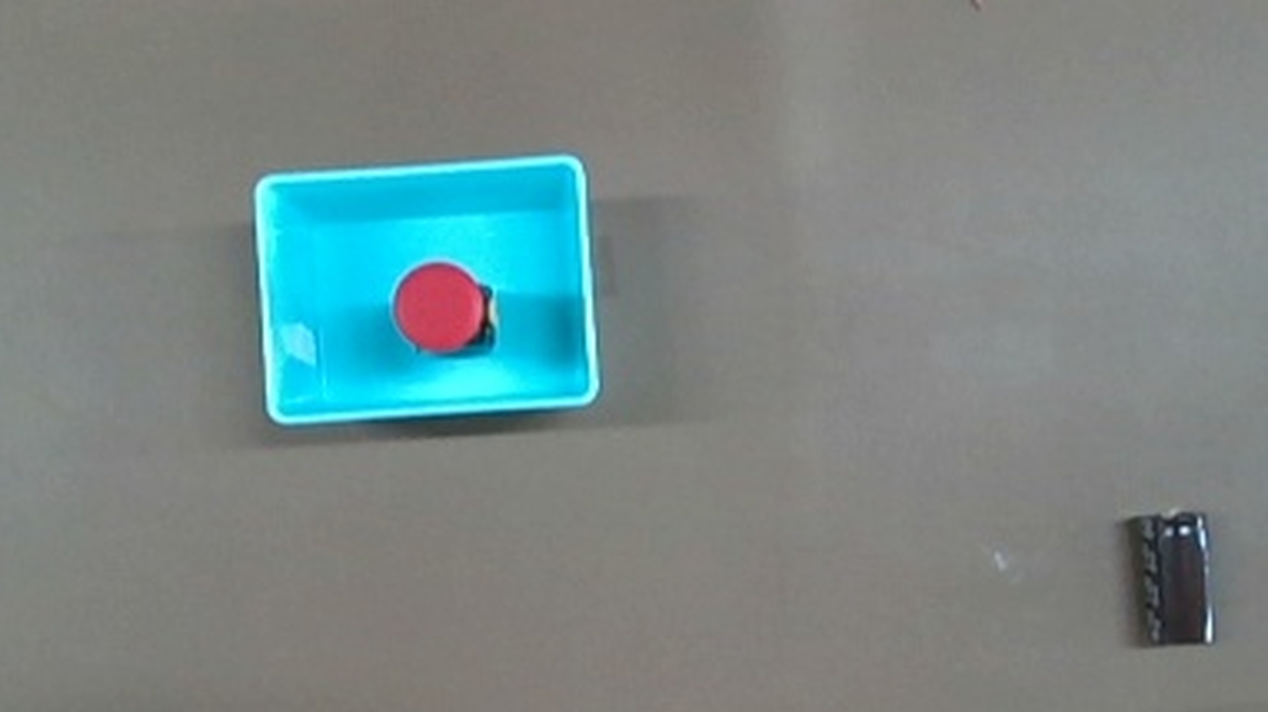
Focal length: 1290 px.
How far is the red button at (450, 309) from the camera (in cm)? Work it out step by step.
Physical span ≈ 4.0 cm
Edges: (394, 309), (487, 309)
Apparent span = 487 - 394 = 93 px
Distance = focal length * physical span / apparent span = 1290 * 4.0 / 93 = 55.5 cm
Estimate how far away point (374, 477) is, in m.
0.627
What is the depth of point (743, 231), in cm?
62.7
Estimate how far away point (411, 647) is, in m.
0.626
